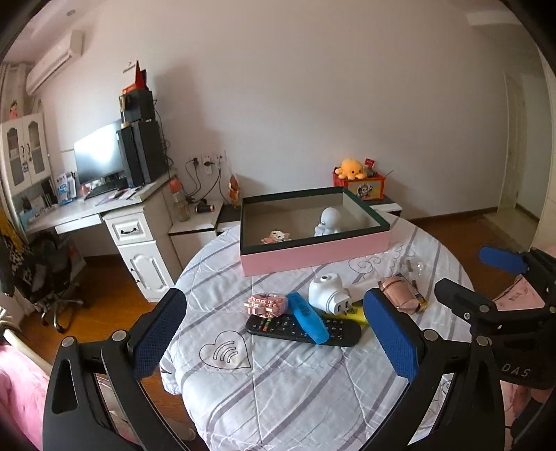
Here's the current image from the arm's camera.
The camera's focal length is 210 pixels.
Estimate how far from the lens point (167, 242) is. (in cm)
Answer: 113.1 cm
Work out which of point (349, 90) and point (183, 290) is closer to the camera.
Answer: Point (183, 290)
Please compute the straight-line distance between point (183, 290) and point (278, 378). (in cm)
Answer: 22.5 cm
